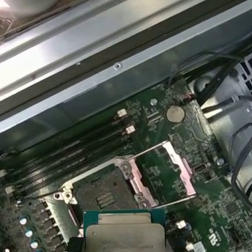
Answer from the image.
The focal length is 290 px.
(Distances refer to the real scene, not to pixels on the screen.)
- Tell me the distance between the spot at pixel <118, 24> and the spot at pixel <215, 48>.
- That's roughly 12.5 centimetres.
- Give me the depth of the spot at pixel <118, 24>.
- That's 37.0 centimetres.
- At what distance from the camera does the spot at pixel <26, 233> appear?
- The camera is 30.6 centimetres from the spot at pixel <26, 233>.
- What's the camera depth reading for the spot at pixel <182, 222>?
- Close to 30.5 centimetres.
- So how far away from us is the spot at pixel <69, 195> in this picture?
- The depth is 31.7 centimetres.
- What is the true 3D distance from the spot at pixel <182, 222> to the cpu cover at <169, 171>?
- Estimated: 5.6 centimetres.
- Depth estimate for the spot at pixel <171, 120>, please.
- It's about 33.0 centimetres away.
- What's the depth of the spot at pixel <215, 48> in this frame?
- That's 31.8 centimetres.
